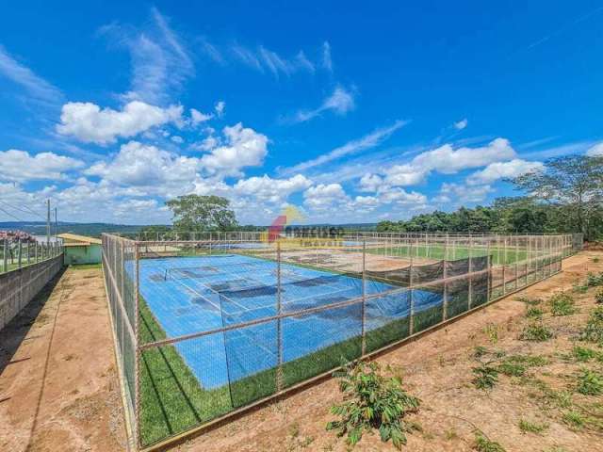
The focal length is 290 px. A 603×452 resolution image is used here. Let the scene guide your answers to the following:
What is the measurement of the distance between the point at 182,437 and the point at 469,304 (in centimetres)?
916

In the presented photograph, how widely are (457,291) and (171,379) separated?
330 inches

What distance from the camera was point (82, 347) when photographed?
7.38m

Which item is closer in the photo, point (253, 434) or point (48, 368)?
point (253, 434)

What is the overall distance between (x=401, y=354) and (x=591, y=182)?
3974cm

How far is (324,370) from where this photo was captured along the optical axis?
571 cm

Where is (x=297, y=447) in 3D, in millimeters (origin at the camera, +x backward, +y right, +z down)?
(-3566, -53, 2776)

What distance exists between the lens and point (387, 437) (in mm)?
3391

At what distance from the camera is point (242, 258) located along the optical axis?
2612 cm

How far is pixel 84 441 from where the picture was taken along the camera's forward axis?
403 centimetres

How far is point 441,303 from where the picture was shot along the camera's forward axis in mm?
8492

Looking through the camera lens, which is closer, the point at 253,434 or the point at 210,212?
the point at 253,434

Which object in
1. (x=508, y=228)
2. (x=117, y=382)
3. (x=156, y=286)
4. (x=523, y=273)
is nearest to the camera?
(x=117, y=382)

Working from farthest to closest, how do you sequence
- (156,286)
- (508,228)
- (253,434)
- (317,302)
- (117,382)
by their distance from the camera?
(508,228), (156,286), (317,302), (117,382), (253,434)

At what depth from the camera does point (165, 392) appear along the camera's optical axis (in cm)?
547

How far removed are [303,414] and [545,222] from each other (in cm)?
5236

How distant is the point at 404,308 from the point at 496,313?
4.53 metres

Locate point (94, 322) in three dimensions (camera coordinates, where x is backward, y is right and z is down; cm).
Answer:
(-943, -684, 319)

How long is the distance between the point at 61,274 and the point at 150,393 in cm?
2083

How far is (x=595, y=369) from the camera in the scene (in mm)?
4770

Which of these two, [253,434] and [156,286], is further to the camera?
[156,286]

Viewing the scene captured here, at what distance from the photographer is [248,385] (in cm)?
495

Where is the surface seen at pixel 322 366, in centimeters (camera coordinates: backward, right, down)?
(-576, 43, 284)
